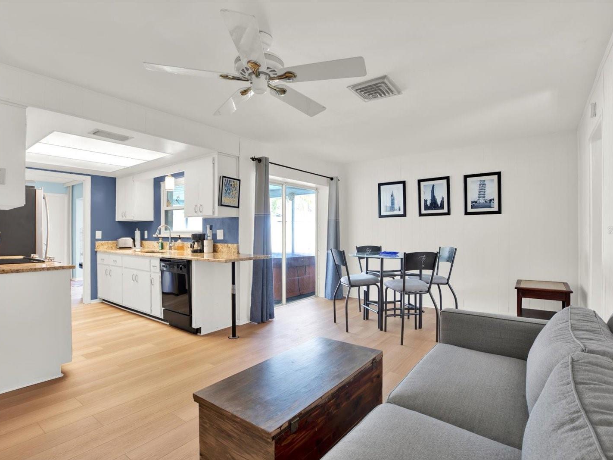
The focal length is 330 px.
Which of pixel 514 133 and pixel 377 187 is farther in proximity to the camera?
pixel 377 187

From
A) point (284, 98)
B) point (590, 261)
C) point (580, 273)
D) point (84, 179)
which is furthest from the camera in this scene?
point (84, 179)

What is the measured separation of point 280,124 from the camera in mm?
3750

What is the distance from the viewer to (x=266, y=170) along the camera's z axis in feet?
14.5

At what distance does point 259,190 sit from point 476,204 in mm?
2994

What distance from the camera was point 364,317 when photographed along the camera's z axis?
14.5ft

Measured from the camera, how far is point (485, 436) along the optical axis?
48.6 inches

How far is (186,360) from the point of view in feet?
9.87

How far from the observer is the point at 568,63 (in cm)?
243

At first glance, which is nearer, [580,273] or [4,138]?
[4,138]

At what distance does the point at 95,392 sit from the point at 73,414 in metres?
0.30

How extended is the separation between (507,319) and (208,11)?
2468 mm

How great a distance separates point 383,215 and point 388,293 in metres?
1.30

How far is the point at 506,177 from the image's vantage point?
174 inches

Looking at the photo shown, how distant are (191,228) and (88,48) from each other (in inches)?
121

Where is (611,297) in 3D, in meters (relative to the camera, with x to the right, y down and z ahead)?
(2.03, 0.45, 2.21)

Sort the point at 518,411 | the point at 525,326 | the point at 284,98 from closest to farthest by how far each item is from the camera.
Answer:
the point at 518,411
the point at 525,326
the point at 284,98

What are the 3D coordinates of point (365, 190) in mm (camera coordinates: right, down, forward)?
(1014, -680, 5730)

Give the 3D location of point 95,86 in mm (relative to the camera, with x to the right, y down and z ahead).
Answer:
(-1770, -1205, 2760)

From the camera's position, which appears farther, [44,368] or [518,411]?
[44,368]

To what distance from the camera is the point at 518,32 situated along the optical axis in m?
2.05

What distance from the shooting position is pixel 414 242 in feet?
16.9

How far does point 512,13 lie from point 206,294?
3.65 metres
